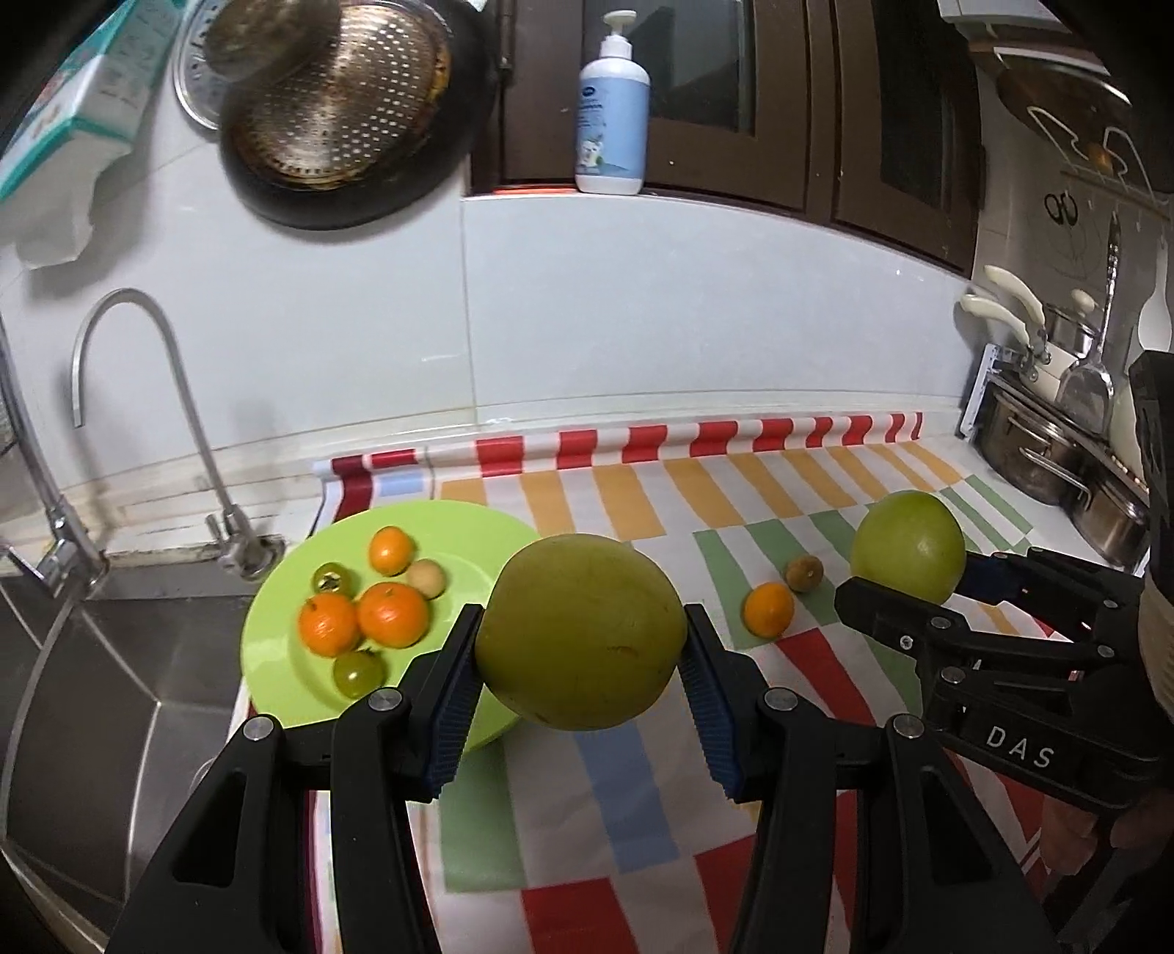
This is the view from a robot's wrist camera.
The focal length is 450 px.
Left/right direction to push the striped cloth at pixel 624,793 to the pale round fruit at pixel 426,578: left.
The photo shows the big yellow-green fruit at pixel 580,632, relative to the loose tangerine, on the left.
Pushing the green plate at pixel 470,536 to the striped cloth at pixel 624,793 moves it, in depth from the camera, closer
